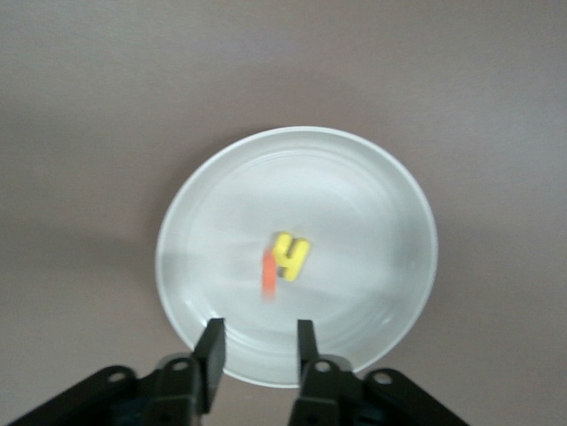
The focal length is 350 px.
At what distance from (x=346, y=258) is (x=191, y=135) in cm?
14.6

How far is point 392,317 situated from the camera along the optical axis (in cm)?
27.1

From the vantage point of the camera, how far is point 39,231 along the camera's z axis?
0.247m

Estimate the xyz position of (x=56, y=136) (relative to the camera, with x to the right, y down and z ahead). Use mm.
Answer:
(-152, -52, 231)

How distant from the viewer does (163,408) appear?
0.091m

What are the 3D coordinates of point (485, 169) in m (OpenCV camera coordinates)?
(0.155, -0.034, 0.263)

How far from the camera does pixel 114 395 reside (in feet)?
0.333

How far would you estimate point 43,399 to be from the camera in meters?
0.282

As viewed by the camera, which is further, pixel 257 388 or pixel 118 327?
pixel 257 388

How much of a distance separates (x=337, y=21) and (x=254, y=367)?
10.26 inches

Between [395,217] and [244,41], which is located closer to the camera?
[244,41]

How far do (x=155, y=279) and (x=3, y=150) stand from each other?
13.4cm

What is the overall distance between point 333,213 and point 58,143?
0.196 m

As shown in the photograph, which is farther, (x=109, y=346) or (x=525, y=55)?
(x=109, y=346)

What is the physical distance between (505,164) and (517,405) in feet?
0.771

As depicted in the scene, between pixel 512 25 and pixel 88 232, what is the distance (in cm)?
33.4

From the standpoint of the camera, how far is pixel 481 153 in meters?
0.260

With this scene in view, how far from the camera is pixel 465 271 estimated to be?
28.4cm

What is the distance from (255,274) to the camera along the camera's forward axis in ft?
0.865

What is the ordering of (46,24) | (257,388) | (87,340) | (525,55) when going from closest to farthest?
1. (46,24)
2. (525,55)
3. (87,340)
4. (257,388)

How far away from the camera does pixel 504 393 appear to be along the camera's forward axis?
320 mm

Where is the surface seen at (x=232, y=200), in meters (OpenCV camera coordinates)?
(-0.036, -0.009, 0.246)

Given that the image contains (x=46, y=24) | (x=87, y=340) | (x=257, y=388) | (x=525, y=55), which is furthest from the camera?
(x=257, y=388)
